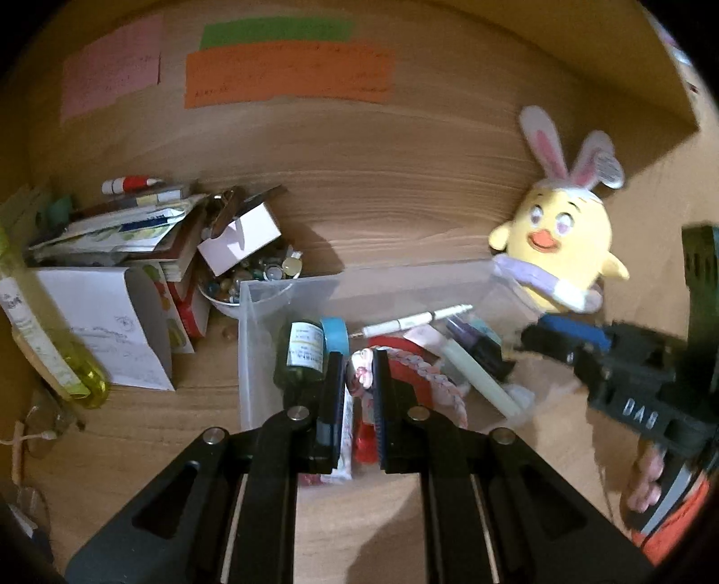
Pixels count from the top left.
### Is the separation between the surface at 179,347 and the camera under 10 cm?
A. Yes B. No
B

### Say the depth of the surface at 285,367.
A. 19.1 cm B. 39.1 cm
A

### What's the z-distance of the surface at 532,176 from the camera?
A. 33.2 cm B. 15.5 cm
A

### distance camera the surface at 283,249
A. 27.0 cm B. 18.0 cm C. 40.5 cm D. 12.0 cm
A

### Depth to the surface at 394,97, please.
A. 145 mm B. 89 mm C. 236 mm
C

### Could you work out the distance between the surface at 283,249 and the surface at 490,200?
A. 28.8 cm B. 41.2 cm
A

